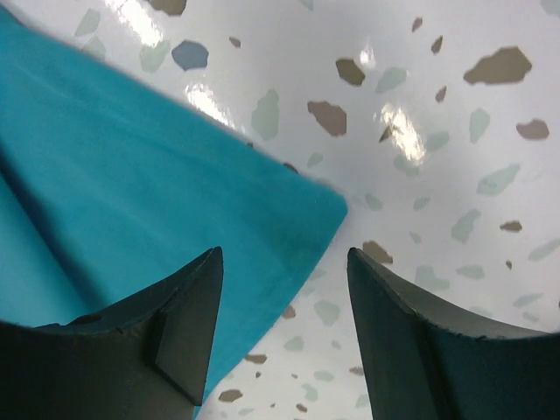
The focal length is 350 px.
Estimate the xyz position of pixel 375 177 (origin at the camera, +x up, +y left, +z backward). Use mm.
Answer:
(18, -42, -165)

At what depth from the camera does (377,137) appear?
6.14 inches

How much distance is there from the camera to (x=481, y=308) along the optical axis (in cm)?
19.5

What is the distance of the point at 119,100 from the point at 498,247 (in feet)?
0.654

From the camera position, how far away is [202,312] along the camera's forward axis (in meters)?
0.114

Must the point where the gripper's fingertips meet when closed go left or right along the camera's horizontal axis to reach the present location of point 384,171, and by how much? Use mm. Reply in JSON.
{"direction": "right", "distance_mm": 48}

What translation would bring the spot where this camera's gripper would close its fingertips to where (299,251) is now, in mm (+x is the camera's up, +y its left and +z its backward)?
(-2, -8, -39)

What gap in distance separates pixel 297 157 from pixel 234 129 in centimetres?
3.2

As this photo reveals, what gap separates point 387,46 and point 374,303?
10.2 centimetres

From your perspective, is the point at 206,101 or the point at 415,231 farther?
the point at 415,231

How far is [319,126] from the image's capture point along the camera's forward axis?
0.156 m

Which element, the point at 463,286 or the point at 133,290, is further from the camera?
the point at 133,290

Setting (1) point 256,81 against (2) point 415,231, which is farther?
(2) point 415,231

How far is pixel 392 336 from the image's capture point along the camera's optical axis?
8.6 cm

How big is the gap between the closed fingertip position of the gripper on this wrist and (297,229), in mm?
35

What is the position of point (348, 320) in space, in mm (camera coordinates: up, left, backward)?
(-64, -37, -208)

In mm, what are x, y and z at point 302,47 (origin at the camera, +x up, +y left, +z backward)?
(69, -6, -141)

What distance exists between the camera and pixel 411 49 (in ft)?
0.453

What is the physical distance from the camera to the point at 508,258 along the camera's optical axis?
17.9cm

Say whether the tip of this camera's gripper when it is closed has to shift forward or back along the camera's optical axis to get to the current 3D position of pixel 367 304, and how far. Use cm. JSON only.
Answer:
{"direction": "back", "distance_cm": 3.7}

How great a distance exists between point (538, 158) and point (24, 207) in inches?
10.32

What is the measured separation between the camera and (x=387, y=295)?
92 millimetres

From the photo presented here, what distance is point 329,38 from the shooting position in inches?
5.47

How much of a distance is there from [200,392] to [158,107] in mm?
122

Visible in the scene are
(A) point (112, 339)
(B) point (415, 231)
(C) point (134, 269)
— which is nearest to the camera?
(A) point (112, 339)

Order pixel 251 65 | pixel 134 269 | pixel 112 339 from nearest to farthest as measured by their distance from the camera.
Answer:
pixel 112 339
pixel 251 65
pixel 134 269

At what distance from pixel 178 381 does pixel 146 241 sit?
0.119 m
